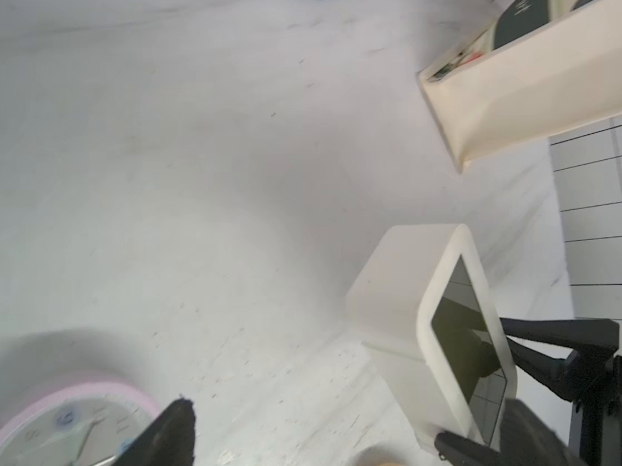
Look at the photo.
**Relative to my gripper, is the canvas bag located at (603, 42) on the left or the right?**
right

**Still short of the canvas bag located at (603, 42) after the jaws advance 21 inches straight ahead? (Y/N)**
N

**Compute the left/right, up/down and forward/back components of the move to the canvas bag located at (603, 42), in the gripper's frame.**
10.0 inches to the right / 2.2 inches up / 12.8 inches forward

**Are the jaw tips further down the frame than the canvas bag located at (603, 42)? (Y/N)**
Y

